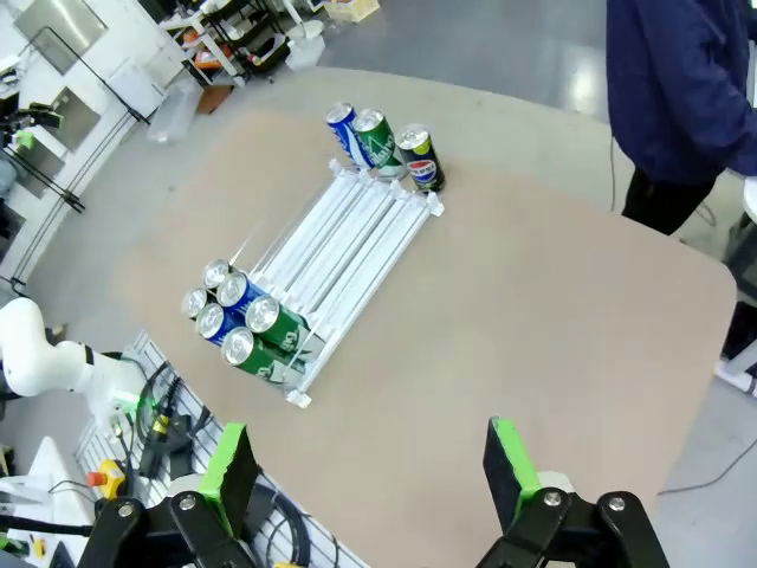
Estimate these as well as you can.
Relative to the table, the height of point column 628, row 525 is 44.0 cm.
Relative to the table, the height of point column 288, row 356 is 6.4 cm.
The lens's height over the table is 54.4 cm.
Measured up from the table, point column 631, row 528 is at 44.1 cm.
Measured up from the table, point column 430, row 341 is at 0.0 cm.
